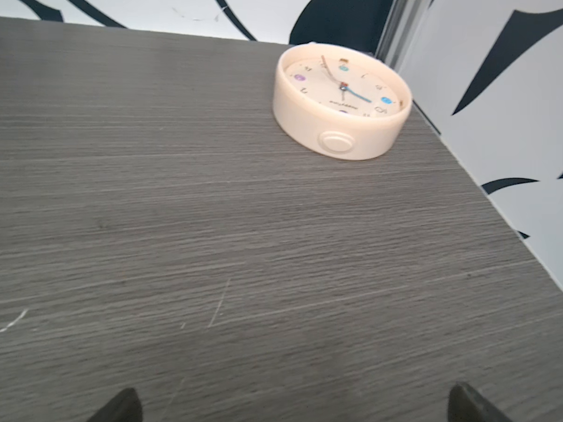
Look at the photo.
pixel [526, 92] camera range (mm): 285
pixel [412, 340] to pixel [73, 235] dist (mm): 199
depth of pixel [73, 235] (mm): 186
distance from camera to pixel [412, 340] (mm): 172
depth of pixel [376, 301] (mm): 184
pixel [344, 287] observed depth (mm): 188
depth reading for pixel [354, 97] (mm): 272
